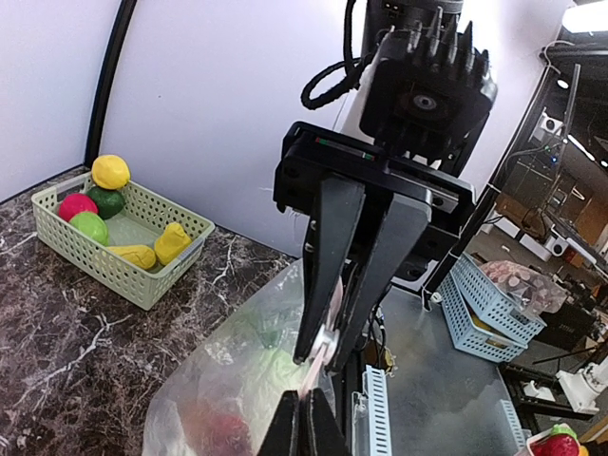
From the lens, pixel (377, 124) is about 10.9 cm away.
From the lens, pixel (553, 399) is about 61.6 cm away.
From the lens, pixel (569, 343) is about 244.3 cm away.
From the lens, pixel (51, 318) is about 36.2 cm away.
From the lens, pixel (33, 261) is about 41.9 cm away.
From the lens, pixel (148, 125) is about 75.6 cm away.
